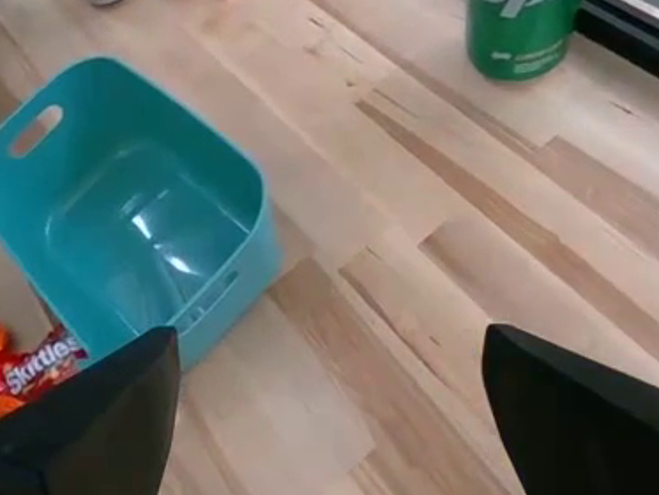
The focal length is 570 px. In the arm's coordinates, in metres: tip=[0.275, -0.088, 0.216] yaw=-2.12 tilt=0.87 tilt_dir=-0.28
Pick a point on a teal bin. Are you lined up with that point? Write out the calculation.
Teal bin: pixel (126, 209)
Going straight down, the gripper lands at: (431, 472)
Error right in the picture ≈ -0.201 m
Error up in the picture ≈ 0.187 m
Picture right, in the arm's axes = (cos(yaw), sin(yaw)) = (cos(-2.12), sin(-2.12)) = (-0.522, -0.853)
Picture up, in the arm's axes = (-sin(yaw), cos(yaw)) = (0.853, -0.522)
Move = error right * picture right + error up * picture up = -0.201 * (-0.522, -0.853) + 0.187 * (0.853, -0.522) = (0.264, 0.074) m
Goal = tip + move = (0.275, -0.088) + (0.264, 0.074) = (0.539, -0.014) m
Distance to move = sqrt(0.264^2 + 0.074^2) = 0.274 m
Lined up (within 0.02 m)? 0.274 >= 0.02, so no
